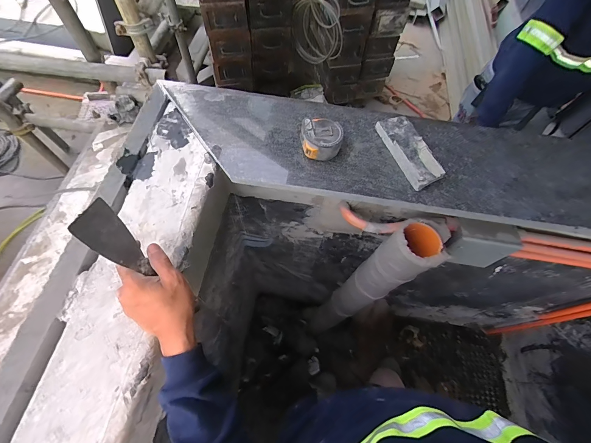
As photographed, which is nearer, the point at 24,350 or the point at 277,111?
the point at 24,350

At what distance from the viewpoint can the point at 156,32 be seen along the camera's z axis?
1.514 meters

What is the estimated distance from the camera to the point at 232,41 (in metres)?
1.526

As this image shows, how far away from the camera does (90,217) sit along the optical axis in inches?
13.24

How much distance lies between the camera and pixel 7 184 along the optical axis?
5.693 feet

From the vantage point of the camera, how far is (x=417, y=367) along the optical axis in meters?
1.382

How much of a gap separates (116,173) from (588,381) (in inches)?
58.51

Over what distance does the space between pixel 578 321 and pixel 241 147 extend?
52.97 inches

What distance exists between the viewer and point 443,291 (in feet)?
3.463

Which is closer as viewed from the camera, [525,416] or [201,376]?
[201,376]

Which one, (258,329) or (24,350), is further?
(258,329)

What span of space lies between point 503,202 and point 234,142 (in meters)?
0.480

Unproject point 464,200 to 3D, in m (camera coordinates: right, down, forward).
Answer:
(0.289, -0.036, 0.492)

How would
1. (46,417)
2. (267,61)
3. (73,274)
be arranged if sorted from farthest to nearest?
(267,61)
(73,274)
(46,417)

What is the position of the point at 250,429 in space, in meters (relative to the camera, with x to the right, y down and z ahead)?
(-0.191, 0.885, 1.225)

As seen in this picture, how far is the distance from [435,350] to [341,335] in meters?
0.488

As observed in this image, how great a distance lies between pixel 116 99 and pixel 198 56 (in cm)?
149.3

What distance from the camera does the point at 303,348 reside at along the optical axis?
1.390 meters

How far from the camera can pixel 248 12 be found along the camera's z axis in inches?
57.48

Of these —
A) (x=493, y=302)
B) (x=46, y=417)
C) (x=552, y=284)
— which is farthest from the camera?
(x=493, y=302)

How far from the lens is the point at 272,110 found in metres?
0.567

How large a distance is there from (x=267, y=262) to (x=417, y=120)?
0.675 meters

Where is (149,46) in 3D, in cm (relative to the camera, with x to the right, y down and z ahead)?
(-47.8, -57.3, 94.2)
